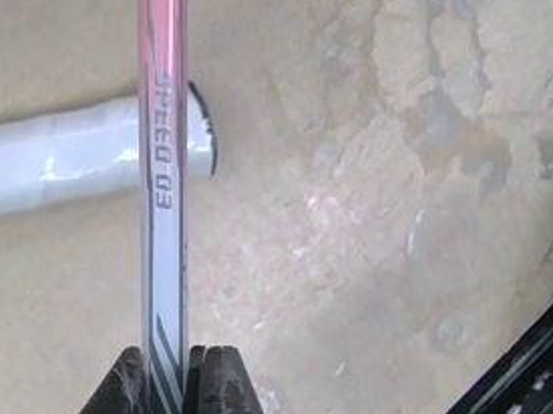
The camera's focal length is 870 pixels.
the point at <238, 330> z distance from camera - 28.8 cm.
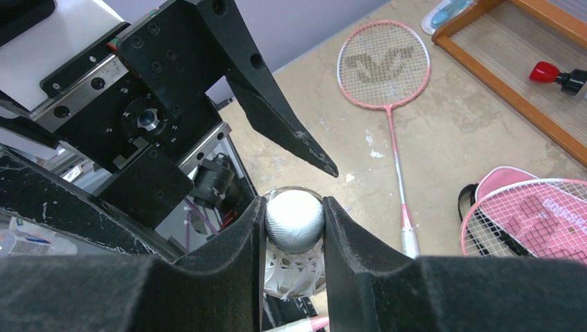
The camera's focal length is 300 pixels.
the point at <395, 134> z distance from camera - 60.1 cm.
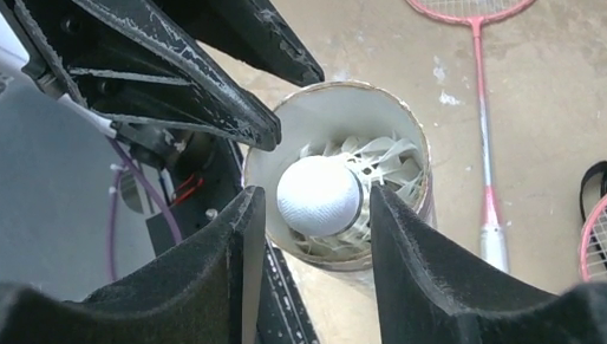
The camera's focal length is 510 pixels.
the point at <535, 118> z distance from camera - 55.5 cm.
